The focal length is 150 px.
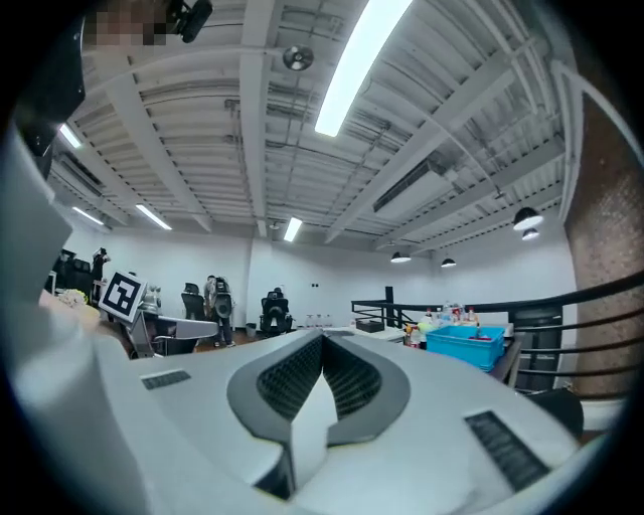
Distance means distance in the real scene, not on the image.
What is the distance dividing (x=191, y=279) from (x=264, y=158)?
3849 millimetres

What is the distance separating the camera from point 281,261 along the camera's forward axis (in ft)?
14.420

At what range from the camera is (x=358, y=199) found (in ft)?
9.331

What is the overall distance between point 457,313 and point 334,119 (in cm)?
193.4

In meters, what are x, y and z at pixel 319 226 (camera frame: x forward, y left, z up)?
(4.411, 0.083, 0.779)

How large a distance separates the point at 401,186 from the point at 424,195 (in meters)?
0.417

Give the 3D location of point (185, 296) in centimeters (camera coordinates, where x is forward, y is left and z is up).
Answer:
(228.1, 263.0, -82.9)

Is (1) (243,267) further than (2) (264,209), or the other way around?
(1) (243,267)

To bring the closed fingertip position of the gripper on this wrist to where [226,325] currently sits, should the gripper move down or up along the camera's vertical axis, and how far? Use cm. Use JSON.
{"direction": "down", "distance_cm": 141.5}

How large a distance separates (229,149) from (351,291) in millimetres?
4719

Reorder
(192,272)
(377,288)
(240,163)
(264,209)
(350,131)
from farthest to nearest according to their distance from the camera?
(377,288), (192,272), (264,209), (240,163), (350,131)

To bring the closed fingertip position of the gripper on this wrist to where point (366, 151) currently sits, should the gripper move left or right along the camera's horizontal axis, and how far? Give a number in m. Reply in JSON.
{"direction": "right", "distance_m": 0.637}

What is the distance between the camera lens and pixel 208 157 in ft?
5.880

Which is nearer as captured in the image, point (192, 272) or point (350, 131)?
point (350, 131)

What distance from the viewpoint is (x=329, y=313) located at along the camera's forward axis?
4.452 metres

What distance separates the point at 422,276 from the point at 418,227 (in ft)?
10.668

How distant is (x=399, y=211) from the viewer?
109.88 inches

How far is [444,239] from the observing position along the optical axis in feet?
14.309

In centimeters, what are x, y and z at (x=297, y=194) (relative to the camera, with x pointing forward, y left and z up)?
(290.0, 49.9, 117.4)

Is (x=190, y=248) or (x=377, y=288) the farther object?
(x=377, y=288)

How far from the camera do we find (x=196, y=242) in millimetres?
3683

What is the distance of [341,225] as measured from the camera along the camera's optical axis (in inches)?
142.69

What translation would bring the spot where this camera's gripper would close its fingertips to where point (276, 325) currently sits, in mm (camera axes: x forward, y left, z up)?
(2602, 884, -1344)

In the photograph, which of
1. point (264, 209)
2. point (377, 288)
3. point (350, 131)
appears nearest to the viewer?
point (350, 131)

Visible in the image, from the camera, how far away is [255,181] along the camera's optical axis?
2000mm

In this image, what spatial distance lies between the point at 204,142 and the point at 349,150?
207.1 cm

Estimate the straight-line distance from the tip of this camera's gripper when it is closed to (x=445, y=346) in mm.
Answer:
969
